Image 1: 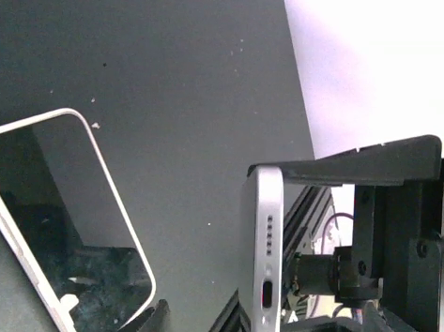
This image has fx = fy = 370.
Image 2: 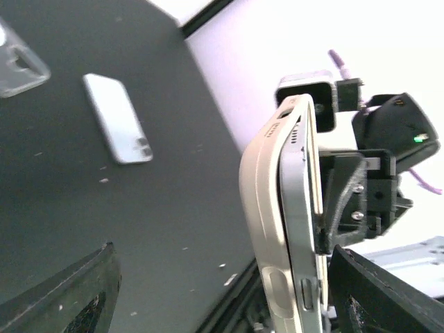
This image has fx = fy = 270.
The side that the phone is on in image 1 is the left.
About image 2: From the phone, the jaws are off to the right as seen in the photo.
